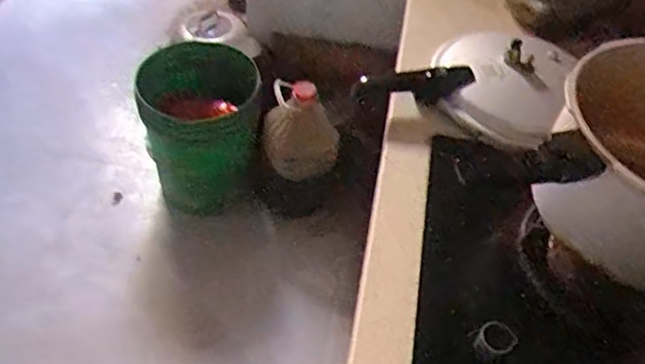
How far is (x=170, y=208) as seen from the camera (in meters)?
1.642

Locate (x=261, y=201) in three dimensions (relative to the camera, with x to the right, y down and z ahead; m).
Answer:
(-0.174, 0.054, 1.670)

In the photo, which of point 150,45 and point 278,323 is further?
point 150,45

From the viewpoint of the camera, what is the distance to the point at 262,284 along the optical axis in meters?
1.568

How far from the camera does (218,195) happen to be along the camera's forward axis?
64.74 inches

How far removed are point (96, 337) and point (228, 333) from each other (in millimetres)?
321

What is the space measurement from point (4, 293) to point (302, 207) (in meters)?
0.842

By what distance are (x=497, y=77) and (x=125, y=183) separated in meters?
1.194

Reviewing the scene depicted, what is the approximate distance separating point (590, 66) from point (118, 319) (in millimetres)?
1218

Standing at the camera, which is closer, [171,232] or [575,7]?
[575,7]

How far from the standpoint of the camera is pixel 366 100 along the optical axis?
4.830 feet

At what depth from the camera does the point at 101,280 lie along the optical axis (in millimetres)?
1578

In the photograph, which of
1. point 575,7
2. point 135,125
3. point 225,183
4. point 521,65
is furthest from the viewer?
point 135,125

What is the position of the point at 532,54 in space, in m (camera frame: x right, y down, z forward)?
(0.330, -0.200, 0.927)

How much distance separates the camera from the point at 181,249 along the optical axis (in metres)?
1.604

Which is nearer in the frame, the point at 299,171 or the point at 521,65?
the point at 521,65

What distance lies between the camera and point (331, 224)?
5.479ft

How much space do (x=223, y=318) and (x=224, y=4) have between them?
1.354 m

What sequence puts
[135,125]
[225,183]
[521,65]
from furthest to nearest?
1. [135,125]
2. [225,183]
3. [521,65]

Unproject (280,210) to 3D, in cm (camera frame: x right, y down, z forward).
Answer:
(-12.0, 8.2, 167.9)

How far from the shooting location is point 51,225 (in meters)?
1.691

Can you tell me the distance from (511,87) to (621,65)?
22.0 centimetres

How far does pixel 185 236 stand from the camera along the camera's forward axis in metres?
1.619
